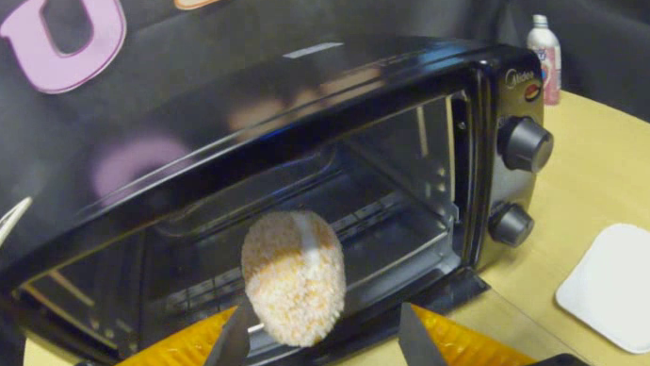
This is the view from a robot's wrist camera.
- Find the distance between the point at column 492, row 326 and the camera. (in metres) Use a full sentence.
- From the lens, the point at column 492, row 326 is about 0.19 m away.
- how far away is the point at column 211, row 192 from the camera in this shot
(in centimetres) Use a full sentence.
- The estimated depth of the point at column 211, row 192 from the camera is 10 cm.
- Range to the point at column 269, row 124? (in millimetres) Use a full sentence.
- From where the picture was taken, the point at column 269, row 124 is about 108 mm away.
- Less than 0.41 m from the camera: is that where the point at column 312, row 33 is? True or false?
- false
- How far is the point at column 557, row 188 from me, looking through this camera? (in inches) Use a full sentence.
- In camera coordinates, the point at column 557, row 188 has a depth of 12 in.
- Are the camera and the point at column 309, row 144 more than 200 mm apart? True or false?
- false
